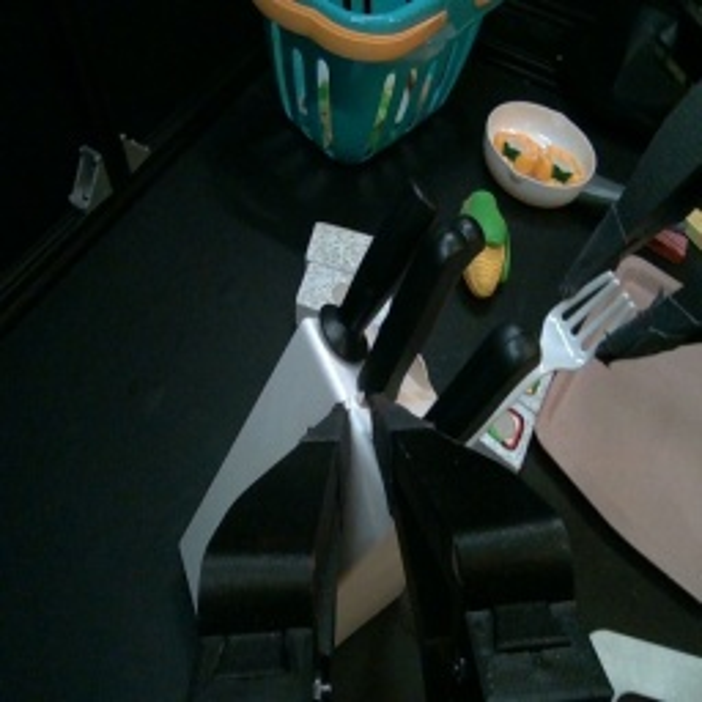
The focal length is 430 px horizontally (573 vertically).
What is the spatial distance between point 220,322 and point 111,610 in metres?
0.158

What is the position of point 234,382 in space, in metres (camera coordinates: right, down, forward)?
(-0.084, 0.015, 0.305)

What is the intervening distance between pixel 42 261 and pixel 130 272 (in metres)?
0.060

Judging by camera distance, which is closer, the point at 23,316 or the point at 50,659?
the point at 50,659

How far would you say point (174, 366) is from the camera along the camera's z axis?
1.002 ft

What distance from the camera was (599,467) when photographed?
11.54 inches

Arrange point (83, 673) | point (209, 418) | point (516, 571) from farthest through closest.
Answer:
1. point (209, 418)
2. point (83, 673)
3. point (516, 571)

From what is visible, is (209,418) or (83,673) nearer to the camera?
(83,673)

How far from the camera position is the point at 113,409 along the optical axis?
28.7cm

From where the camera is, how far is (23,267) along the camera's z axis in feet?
1.032

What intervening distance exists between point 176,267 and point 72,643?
8.11 inches

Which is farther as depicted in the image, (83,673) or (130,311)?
(130,311)

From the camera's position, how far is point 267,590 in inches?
2.74

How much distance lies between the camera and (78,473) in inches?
10.47

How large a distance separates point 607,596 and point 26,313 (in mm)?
421

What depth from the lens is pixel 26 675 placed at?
0.717ft

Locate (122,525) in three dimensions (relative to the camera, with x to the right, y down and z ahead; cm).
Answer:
(-13.8, 7.7, 25.5)

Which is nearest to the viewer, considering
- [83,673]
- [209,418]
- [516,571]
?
[516,571]

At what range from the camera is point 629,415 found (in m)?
0.316

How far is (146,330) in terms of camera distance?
12.48 inches

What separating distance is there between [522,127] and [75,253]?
1.464 feet

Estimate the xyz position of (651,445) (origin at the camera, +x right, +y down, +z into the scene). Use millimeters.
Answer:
(216, 50, 307)

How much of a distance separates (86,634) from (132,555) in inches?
1.40
